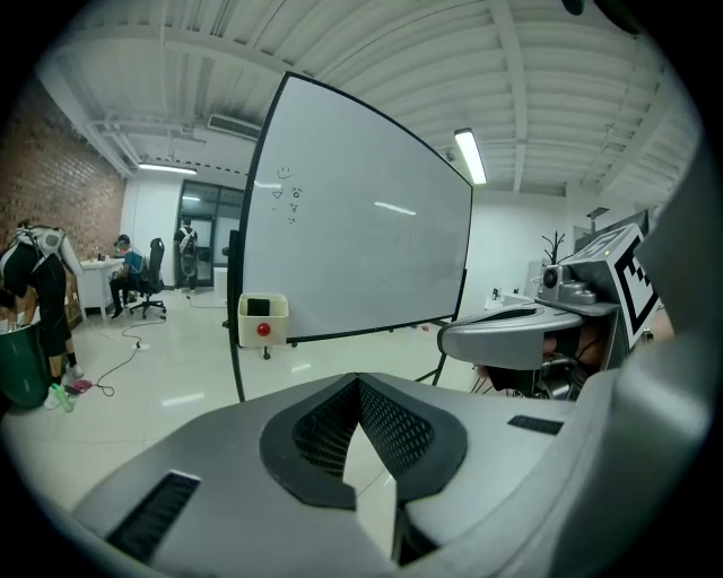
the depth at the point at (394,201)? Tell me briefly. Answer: I'd say 61.7 cm.
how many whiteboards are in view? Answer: Just one
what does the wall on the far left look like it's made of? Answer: It looks like it's made of brick.
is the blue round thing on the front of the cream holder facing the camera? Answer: The round thing on the front of the cream holder does face the camera, but it's red, not blue.
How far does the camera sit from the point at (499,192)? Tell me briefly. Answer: The camera is 246.3 cm from the point at (499,192).
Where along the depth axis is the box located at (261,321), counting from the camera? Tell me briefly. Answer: The camera is 35.4 cm from the box located at (261,321).
